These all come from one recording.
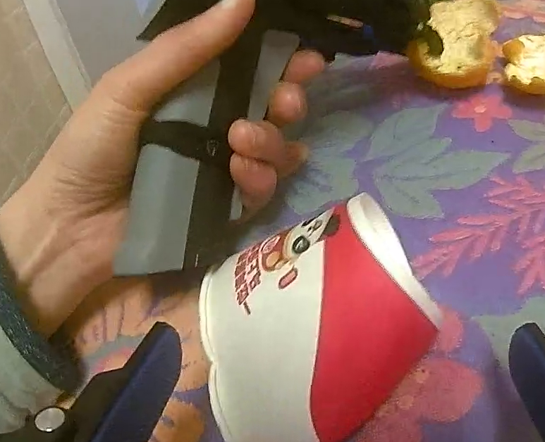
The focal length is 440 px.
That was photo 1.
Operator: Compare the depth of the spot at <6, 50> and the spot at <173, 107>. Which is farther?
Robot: spot at <6, 50>
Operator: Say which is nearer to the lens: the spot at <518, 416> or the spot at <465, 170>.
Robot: spot at <518, 416>
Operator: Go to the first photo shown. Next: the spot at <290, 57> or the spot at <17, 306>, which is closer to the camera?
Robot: spot at <17, 306>
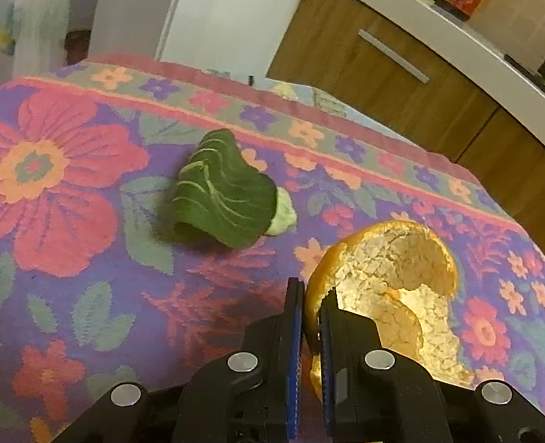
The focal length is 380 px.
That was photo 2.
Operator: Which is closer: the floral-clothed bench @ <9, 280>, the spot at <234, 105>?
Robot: floral-clothed bench @ <9, 280>
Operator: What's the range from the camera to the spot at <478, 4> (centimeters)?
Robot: 74.8
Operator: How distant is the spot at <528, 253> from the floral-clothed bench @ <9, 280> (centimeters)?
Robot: 37.9
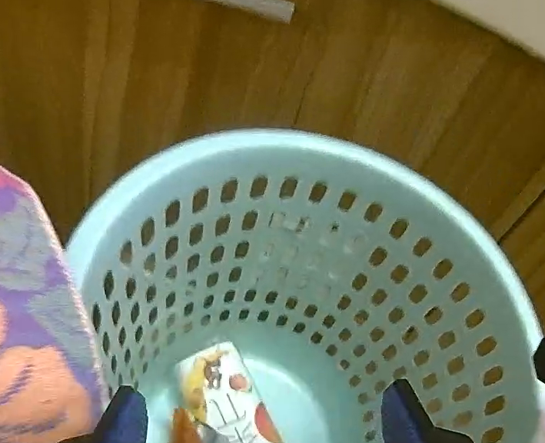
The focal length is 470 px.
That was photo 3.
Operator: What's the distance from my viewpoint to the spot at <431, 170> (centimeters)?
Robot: 34.2
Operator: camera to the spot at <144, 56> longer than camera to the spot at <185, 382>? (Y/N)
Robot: N.
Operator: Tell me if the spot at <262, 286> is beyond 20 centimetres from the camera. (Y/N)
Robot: Y.
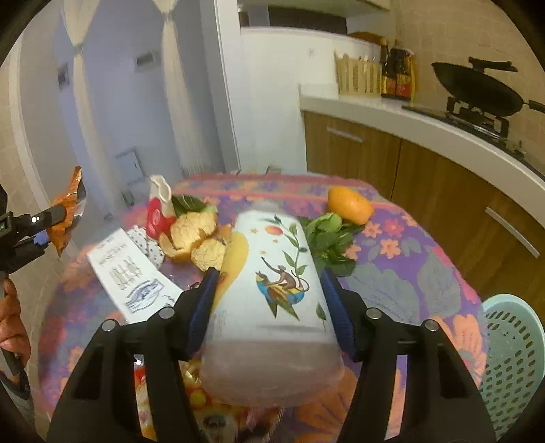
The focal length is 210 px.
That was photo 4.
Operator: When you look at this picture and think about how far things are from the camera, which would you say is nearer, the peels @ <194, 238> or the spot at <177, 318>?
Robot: spot at <177, 318>
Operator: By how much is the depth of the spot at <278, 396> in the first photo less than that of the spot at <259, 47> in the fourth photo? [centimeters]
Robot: 35.7
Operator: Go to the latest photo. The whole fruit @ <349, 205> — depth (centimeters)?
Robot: 22.4
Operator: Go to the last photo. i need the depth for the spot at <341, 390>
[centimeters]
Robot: 10.5
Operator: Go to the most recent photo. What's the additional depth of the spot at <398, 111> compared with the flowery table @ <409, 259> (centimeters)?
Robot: 15.2
